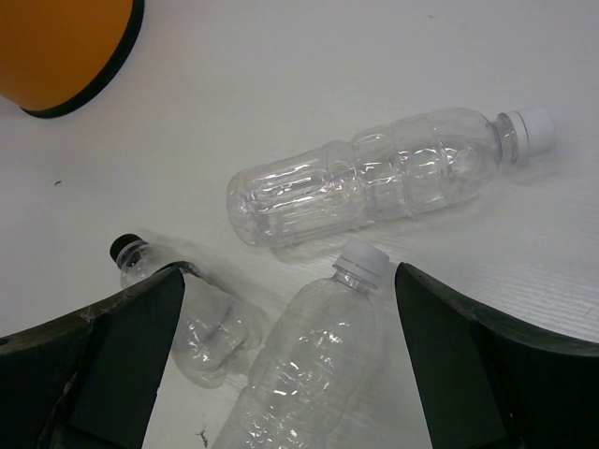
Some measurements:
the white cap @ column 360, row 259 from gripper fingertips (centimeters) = 9.0
